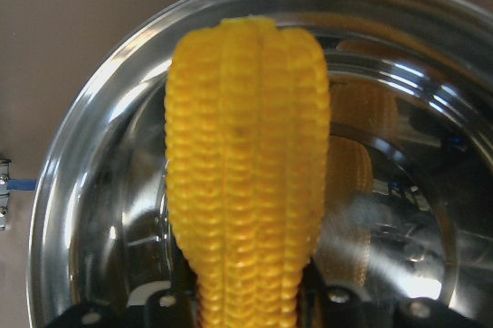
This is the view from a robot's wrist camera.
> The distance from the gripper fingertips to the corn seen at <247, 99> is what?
8.2 cm
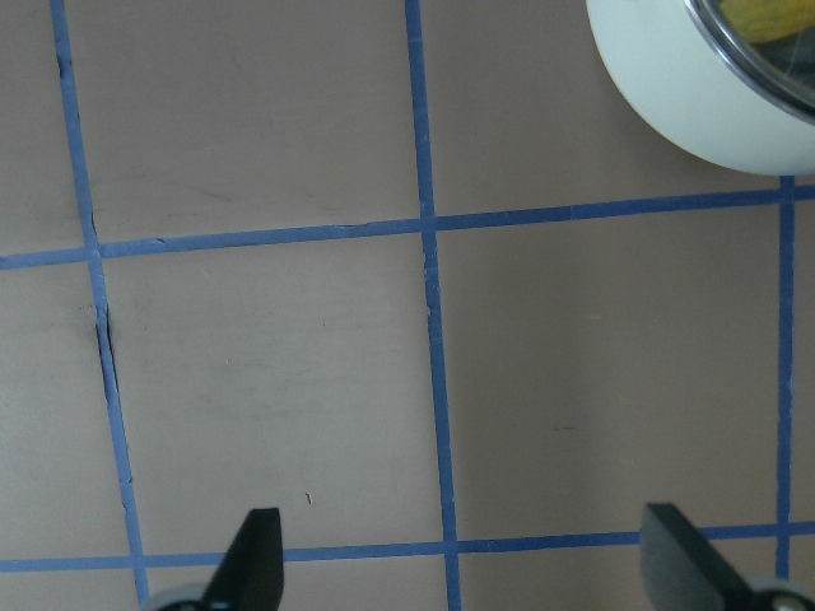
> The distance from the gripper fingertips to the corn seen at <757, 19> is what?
31.5 cm
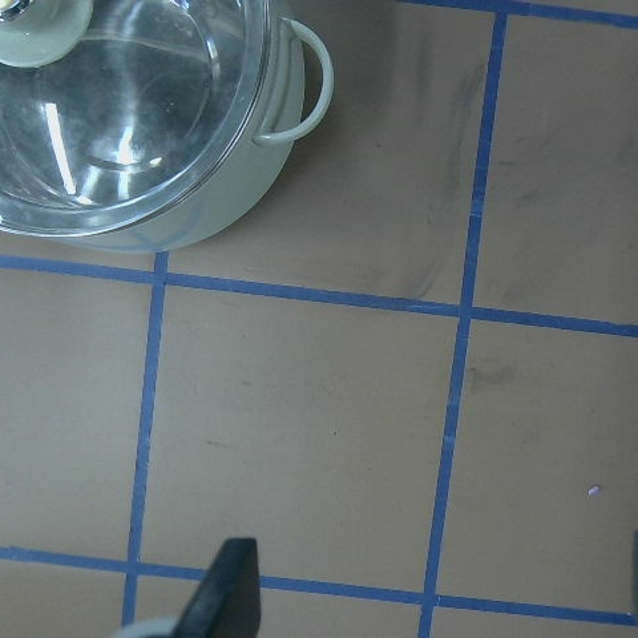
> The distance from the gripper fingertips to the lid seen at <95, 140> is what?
36.4 cm
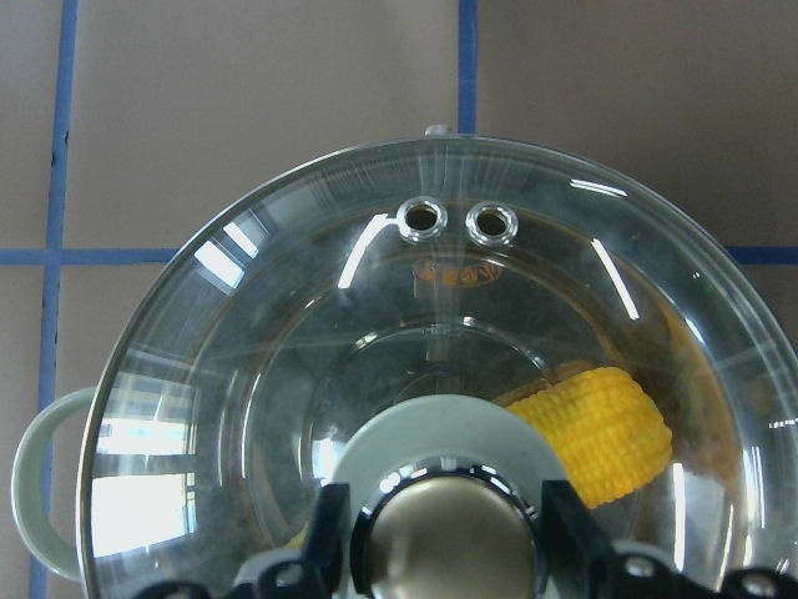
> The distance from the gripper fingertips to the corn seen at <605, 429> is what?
9.4 cm
